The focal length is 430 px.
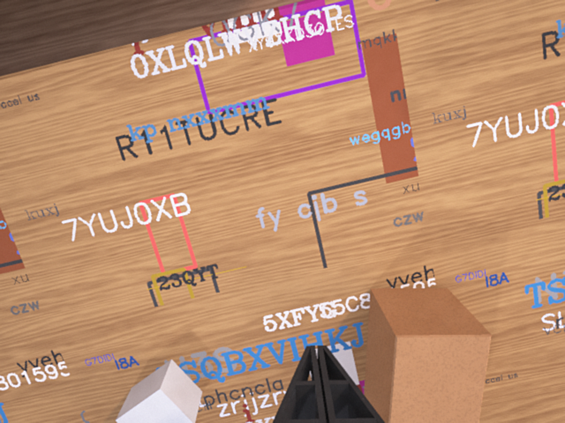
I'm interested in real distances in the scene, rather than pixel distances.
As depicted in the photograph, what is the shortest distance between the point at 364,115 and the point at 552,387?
0.744 feet

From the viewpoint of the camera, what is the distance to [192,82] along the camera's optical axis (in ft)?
0.771

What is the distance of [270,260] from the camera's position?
26.2 centimetres

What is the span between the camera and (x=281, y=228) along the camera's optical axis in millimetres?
257

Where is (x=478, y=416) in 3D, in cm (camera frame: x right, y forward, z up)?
(10.4, 22.6, -10.9)

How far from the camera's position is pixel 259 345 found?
27.6 cm

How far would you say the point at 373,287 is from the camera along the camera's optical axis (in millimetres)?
268

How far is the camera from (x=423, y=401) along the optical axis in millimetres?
222

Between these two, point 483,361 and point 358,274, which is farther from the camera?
point 358,274

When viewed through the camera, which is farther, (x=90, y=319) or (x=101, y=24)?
(x=101, y=24)

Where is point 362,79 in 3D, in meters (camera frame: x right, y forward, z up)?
(0.044, 0.237, 0.073)

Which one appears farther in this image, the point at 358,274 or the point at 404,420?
the point at 358,274

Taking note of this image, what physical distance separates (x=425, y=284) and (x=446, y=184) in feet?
0.211

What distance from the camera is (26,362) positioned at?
0.275 m

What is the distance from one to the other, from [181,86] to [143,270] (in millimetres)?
112

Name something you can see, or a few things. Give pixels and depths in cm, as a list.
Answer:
- block (162, 398): 25.0 cm
- box (425, 357): 21.6 cm

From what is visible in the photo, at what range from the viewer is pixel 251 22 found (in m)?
0.228

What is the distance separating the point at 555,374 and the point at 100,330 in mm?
303
